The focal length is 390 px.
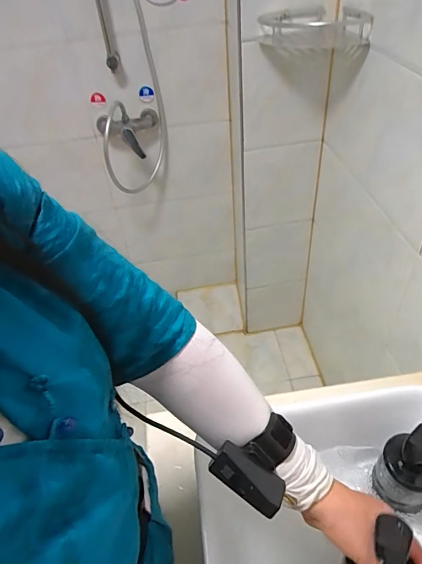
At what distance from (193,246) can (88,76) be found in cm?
74.8

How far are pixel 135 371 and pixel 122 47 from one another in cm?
119.3

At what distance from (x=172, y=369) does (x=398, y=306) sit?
0.727m

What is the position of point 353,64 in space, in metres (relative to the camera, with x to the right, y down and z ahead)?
(0.343, -0.524, 0.935)

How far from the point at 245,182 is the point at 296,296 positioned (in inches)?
20.56

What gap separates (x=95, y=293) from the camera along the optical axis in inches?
12.02

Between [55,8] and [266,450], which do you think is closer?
[266,450]

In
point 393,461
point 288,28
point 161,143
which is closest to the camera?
point 393,461

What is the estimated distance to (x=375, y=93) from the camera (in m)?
0.875

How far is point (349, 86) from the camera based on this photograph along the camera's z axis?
0.982m

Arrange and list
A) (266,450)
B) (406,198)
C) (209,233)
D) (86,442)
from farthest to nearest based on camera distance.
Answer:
(209,233), (406,198), (266,450), (86,442)

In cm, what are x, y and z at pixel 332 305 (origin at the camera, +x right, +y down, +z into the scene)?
(42.3, 8.1, 134.9)

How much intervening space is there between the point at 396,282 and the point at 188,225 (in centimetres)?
91.4

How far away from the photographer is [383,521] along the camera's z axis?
0.383 metres

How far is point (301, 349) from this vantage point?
1.678 m

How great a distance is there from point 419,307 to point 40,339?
0.812 metres

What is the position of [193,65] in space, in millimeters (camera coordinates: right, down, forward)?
(-57, -704, 1266)

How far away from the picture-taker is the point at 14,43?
3.882 ft

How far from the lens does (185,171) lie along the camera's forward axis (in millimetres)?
1475

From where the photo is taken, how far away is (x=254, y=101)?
1108mm

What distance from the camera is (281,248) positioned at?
1.427 m

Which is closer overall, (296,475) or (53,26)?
(296,475)

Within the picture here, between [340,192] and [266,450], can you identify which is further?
[340,192]
